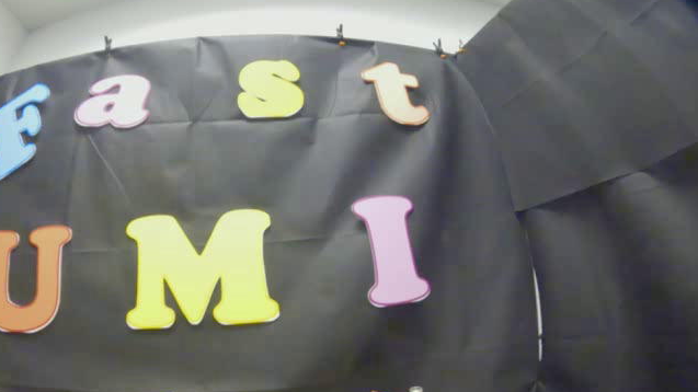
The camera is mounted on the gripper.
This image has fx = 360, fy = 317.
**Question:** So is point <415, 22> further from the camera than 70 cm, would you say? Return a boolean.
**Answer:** True

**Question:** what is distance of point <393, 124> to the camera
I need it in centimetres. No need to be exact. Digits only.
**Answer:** 105

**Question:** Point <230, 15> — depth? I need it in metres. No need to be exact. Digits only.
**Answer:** 1.27

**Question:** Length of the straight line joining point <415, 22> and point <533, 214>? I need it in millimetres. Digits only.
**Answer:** 1121

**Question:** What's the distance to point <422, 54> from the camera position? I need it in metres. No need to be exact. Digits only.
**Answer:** 1.28

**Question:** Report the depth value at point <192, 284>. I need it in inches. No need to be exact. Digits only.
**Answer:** 28

